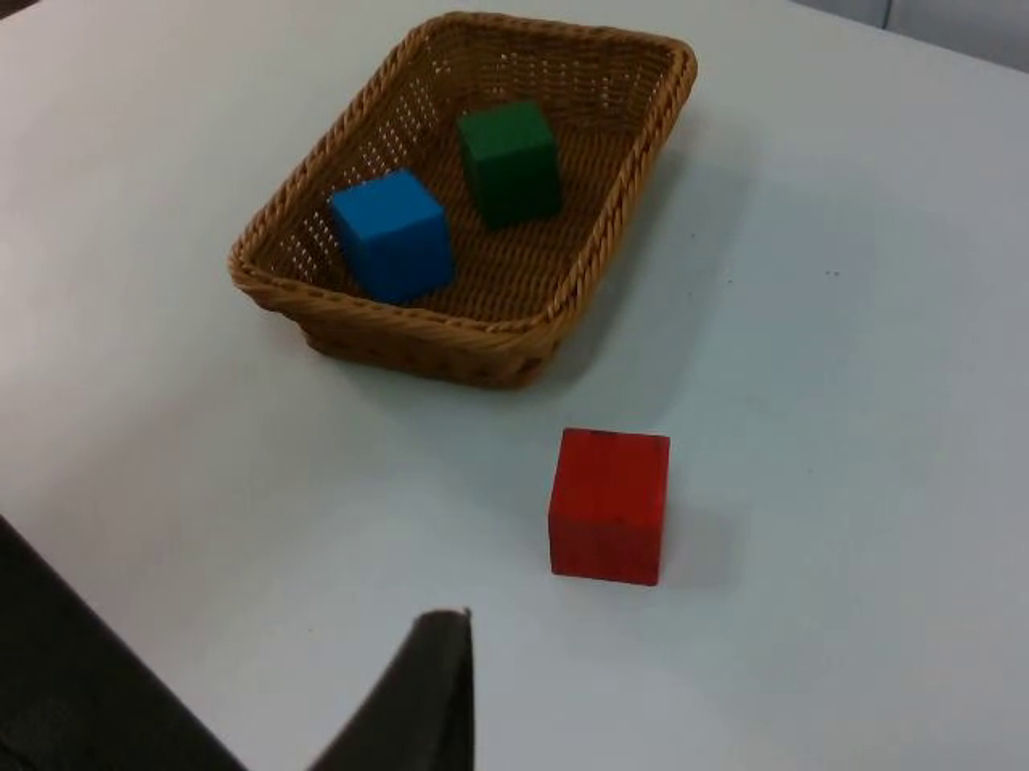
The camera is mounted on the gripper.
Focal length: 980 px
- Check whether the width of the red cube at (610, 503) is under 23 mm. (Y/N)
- N.
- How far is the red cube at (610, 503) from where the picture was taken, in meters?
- Approximately 0.421 m.
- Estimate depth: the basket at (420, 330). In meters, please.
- It's roughly 0.476 m from the lens.
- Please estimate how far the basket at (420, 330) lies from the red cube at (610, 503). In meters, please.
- Best guess: 0.130 m.
